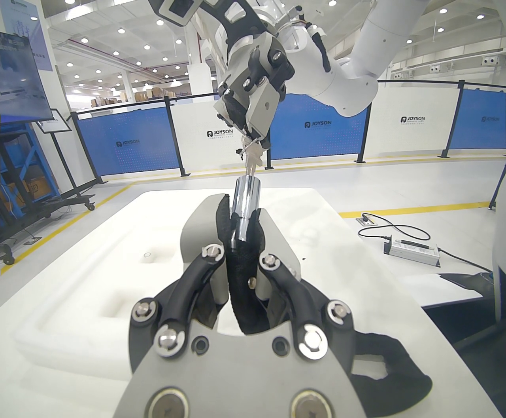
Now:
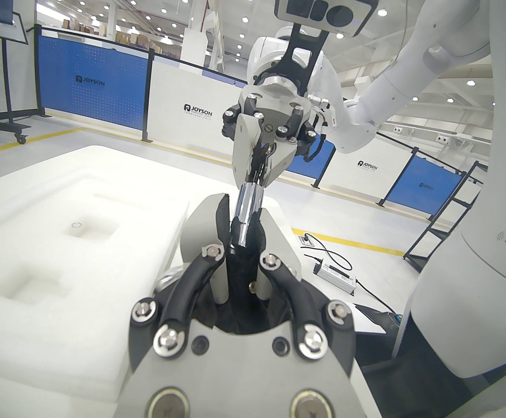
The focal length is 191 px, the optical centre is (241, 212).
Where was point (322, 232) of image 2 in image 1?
[384, 207]
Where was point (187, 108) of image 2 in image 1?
[210, 134]
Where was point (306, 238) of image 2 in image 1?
[365, 218]
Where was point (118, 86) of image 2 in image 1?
[149, 138]
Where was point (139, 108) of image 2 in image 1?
[171, 149]
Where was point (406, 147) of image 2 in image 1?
[450, 84]
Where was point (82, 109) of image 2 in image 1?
[128, 167]
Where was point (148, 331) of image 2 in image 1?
on the gripper
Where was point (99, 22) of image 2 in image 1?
[118, 91]
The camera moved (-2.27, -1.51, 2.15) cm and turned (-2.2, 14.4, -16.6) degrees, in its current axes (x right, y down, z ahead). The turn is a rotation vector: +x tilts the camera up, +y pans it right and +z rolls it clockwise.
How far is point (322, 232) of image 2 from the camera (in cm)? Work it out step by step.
In image 1: (384, 207)
Lens distortion: small
Without the rotation = (384, 207) rotated by (2.2, -14.4, 16.6) degrees = (317, 230)
Disparity in x = 317 - 322 = -5 px, too small to triangulate
Estimated depth: about 202.3 cm
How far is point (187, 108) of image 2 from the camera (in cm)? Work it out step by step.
In image 1: (210, 134)
Lens distortion: small
Without the rotation = (210, 134) rotated by (2.2, -14.4, 16.6) degrees = (185, 107)
Disparity in x = 185 - 187 = -2 px, too small to triangulate
Estimated depth: about 270.0 cm
